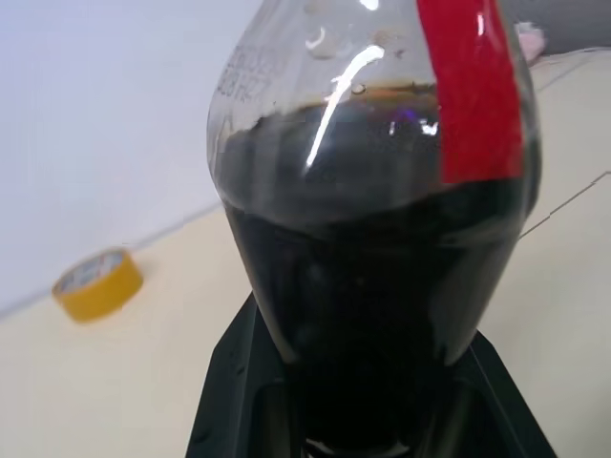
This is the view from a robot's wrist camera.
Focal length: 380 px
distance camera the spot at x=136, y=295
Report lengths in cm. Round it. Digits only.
40

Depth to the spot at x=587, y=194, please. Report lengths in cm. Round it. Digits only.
31

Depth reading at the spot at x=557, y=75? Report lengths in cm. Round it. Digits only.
57

